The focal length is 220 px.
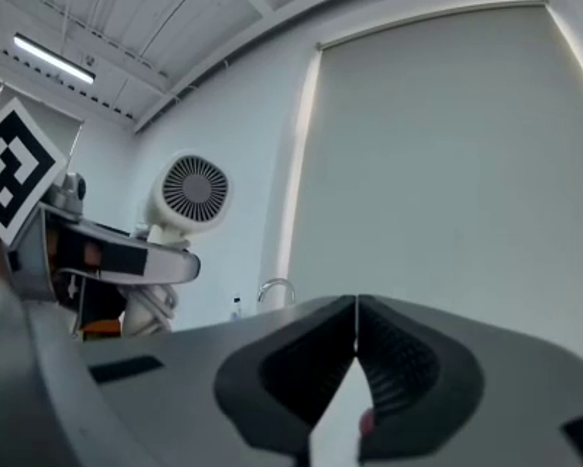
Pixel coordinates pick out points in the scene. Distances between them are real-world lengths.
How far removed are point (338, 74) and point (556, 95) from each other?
3.814ft

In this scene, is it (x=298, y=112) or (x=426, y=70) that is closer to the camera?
(x=426, y=70)

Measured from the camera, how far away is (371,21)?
87.6 cm

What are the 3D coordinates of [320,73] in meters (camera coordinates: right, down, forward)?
(0.128, -0.987, 1.139)

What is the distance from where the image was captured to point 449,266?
2.187ft

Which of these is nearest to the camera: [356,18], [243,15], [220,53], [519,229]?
[519,229]

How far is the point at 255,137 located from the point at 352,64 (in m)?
0.71

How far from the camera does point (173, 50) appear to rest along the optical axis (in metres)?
1.59

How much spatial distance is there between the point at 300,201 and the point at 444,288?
76.4cm

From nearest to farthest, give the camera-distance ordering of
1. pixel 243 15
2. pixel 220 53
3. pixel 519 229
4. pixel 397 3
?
pixel 519 229 < pixel 397 3 < pixel 243 15 < pixel 220 53

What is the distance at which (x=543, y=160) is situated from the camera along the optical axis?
43.3cm

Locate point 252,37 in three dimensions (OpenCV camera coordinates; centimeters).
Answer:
(-39.6, -139.7, 127.2)

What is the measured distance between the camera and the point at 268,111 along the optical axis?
115.1cm

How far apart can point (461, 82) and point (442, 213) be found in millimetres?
634

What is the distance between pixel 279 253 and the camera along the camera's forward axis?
1.12m

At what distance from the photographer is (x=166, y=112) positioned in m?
2.39

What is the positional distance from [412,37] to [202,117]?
1662 mm

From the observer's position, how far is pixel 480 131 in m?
0.59

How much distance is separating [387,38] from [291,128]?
2.634 feet

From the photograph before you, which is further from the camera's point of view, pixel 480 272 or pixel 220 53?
pixel 220 53

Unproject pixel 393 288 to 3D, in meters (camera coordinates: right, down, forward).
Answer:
(0.378, 0.229, 0.797)

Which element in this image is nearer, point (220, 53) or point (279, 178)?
point (279, 178)

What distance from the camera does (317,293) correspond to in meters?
1.01
